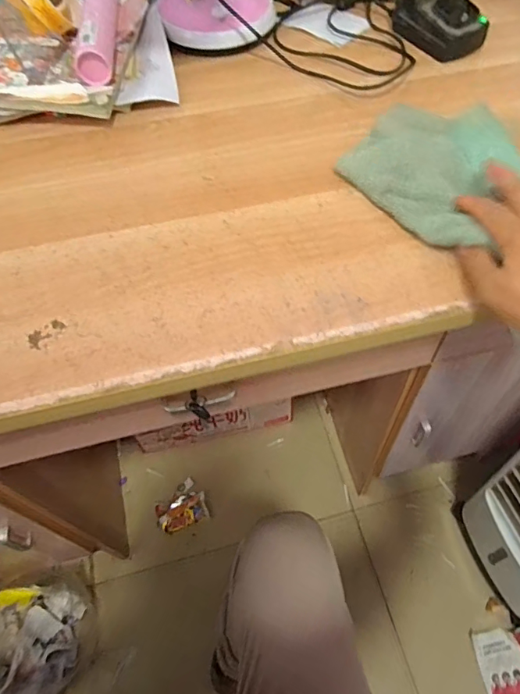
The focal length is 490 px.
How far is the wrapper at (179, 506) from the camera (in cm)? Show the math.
Edges: (160, 529), (204, 492)
Actual size ≈ 11.9 cm
Size in pixels = √((204 - 160)² + (529 - 492)²) = 57 px
Distance from the camera = focal length · actual size / size in pixels = 490 · 11.9 / 57 = 102.3 cm
